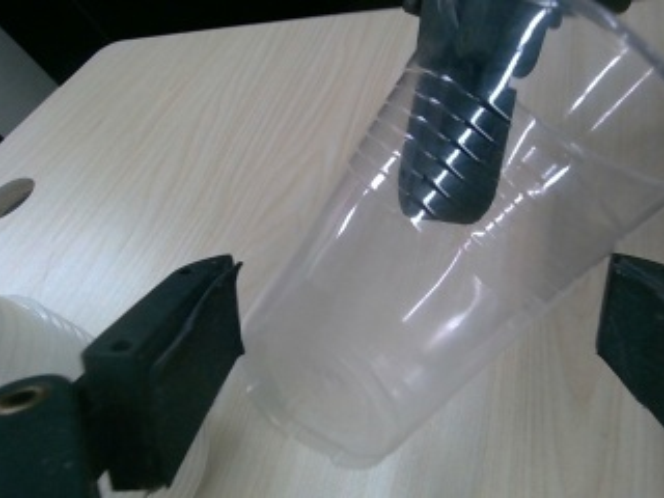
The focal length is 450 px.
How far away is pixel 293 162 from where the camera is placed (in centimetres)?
31.8

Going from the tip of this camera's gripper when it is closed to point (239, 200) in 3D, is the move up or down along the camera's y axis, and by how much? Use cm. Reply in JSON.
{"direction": "up", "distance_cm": 4.1}

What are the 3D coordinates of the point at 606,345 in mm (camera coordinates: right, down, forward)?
(57, 20, 88)

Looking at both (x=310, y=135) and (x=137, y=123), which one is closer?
(x=310, y=135)

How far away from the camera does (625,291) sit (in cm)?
8.2

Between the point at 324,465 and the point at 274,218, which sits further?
the point at 274,218

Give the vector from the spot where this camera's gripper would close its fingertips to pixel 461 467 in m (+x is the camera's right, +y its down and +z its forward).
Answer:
(0.031, 0.078, 0.060)

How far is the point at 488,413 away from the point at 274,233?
16.2 cm

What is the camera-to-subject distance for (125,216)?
338mm

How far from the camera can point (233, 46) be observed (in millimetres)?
461

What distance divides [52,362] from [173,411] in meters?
0.10

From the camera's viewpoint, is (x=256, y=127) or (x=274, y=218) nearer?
(x=274, y=218)

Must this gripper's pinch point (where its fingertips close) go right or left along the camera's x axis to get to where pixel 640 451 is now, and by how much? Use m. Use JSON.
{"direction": "right", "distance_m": 0.093}

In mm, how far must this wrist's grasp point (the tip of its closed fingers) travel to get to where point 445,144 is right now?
37

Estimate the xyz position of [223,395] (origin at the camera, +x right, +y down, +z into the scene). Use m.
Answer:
(-0.053, 0.071, 0.225)

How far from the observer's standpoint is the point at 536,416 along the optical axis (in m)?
0.17

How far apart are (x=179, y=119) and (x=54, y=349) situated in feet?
0.96

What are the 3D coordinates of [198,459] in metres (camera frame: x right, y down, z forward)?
(-0.058, 0.092, 0.201)

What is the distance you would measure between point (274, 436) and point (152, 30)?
4.455 ft

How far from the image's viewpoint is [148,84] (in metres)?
0.46

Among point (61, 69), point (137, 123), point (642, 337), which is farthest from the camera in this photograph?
point (61, 69)

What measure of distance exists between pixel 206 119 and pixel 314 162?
131mm

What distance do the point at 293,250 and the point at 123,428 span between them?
0.20 metres

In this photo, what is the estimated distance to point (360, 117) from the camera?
0.33 m

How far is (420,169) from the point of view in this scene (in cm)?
12.1

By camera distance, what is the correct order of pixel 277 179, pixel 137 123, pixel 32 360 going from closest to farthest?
pixel 32 360 → pixel 277 179 → pixel 137 123

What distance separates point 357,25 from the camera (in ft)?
1.35
